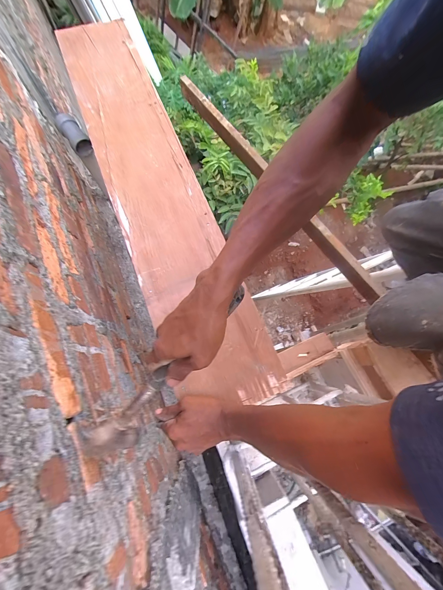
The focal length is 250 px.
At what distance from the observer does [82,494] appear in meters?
0.246

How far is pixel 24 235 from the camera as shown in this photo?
0.330 m

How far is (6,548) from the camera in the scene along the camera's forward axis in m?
0.162

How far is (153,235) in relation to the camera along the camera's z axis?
0.472m

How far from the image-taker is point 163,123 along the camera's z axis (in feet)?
1.750

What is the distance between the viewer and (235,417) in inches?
12.98

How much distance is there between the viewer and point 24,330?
0.269 metres

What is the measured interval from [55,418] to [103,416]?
3.79 inches

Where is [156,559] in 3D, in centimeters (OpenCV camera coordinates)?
(-8.5, 34.6, 32.3)

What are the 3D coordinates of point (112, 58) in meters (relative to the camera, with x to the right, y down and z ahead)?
(-0.247, -0.536, 0.559)

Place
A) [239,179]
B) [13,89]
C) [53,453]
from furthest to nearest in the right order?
[239,179] > [13,89] > [53,453]

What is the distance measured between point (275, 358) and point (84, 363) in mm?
294

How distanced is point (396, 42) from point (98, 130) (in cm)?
56.3

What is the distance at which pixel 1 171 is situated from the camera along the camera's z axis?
1.105 ft

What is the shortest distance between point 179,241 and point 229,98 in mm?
2331

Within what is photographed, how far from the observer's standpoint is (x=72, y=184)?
69.2 cm

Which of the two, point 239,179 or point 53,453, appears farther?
point 239,179

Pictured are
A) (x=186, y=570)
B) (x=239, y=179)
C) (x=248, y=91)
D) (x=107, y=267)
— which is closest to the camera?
(x=186, y=570)

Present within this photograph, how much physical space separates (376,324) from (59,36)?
899 millimetres

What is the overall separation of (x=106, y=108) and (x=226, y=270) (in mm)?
553

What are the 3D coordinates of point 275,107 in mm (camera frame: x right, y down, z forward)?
(448, -1555, 2044)

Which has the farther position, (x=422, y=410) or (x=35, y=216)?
(x=35, y=216)

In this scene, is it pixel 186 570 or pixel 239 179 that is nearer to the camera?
pixel 186 570
